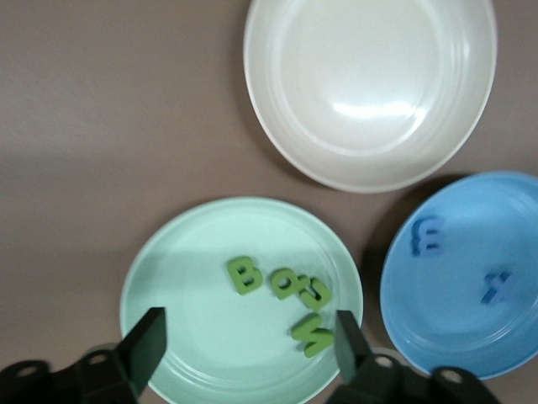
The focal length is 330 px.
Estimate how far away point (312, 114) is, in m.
0.26
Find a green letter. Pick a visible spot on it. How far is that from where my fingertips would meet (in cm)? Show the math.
Where the fingertips would meet: pixel (251, 328), depth ≈ 16.4 cm
Green letter: pixel (247, 278), depth ≈ 27.9 cm
Forward = object depth − fingertip depth = 27.9 − 16.4 = 11.5 cm
Right of the fingertips ≈ -1.0 cm
Down from the fingertips ≈ 0.0 cm
Total distance = √(forward² + right² + down²) = √(11.5² + (-1.0)² + 0.0²) = 11.5 cm
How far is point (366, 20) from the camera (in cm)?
25.4
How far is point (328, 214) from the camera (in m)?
0.28
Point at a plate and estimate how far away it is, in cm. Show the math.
Location: (368, 92)
Edges: (250, 96), (487, 96)
Size in the image = 487 − 250 = 237 px
Real size ≈ 18.2 cm
Depth = focal length × real size ÷ size in the image = 330 × 18.2 ÷ 237 = 25.3 cm
